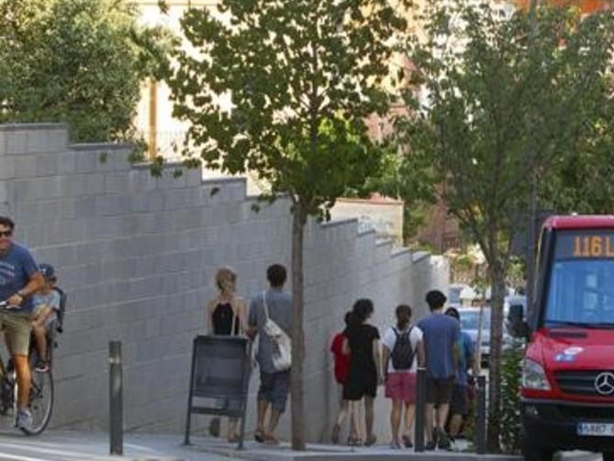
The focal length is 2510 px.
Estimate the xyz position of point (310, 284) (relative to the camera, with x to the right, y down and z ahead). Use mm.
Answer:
(45, 650, 30409)

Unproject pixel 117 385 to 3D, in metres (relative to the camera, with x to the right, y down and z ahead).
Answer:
(-1.47, 1.21, 19.67)

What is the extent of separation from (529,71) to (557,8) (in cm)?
191

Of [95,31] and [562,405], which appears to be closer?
[562,405]

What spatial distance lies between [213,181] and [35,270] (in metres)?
6.95

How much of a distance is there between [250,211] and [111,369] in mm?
8937

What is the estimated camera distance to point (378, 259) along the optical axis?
117 ft

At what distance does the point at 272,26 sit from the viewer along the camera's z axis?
77.3 ft

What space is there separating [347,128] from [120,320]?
113 inches

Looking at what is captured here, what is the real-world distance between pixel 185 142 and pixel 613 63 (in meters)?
10.2

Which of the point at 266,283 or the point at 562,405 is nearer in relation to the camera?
the point at 562,405

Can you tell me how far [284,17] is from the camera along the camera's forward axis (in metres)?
23.5

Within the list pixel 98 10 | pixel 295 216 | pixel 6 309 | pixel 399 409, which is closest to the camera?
pixel 6 309

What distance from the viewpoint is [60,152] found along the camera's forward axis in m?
22.8

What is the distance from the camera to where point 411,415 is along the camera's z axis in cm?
3047

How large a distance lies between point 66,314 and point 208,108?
2.68 m

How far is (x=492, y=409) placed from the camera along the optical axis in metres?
28.8

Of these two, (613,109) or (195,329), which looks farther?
(613,109)

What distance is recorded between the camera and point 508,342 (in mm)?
36952

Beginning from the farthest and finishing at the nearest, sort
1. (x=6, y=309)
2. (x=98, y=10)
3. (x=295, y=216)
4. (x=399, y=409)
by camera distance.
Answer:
(x=98, y=10) > (x=399, y=409) > (x=295, y=216) > (x=6, y=309)

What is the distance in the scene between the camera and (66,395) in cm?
2279

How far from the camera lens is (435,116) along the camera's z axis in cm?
3049

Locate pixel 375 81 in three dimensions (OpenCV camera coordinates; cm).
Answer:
(67, -145, 2433)
